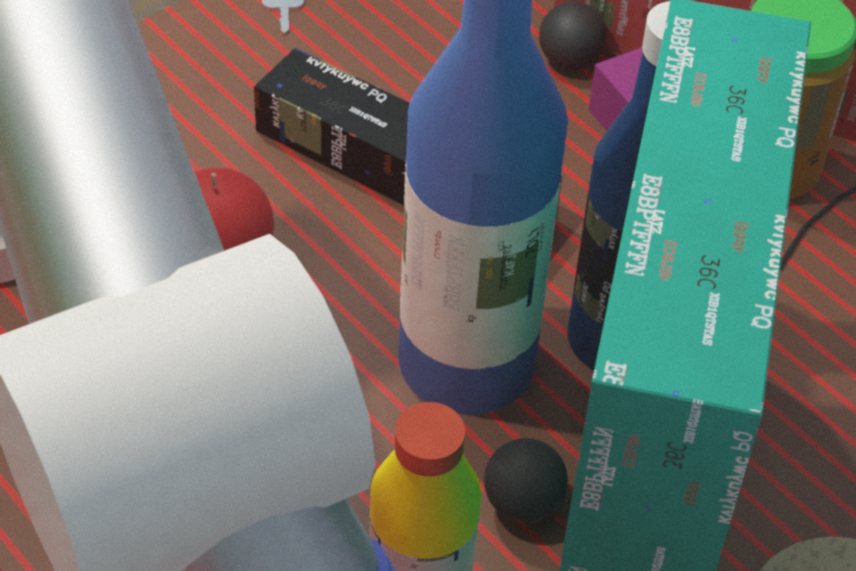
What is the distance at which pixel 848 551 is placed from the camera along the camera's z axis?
924 millimetres

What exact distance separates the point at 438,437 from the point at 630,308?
13.8 centimetres

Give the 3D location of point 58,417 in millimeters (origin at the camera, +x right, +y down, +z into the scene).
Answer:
(-96, 34, 470)

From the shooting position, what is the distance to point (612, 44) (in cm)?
116.4

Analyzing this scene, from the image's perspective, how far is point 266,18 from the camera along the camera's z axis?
3.862ft

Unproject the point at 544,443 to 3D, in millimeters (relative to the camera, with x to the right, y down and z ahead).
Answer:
(59, 80, 920)

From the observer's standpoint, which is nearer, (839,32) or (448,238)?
(448,238)

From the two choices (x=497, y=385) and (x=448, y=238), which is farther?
(x=497, y=385)

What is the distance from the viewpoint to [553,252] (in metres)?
1.05

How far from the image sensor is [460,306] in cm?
90.9

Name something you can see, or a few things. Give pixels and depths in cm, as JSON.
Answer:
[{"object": "bottle", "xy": [427, 494], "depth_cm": 78.6}]

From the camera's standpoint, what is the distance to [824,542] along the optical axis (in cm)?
92.8

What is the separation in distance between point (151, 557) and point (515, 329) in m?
0.47

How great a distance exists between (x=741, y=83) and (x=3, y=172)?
13.22 inches

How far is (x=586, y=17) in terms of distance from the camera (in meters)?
1.13

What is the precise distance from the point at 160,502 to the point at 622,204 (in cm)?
46.2

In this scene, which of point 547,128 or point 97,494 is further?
point 547,128

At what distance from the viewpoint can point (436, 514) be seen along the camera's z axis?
0.79 meters
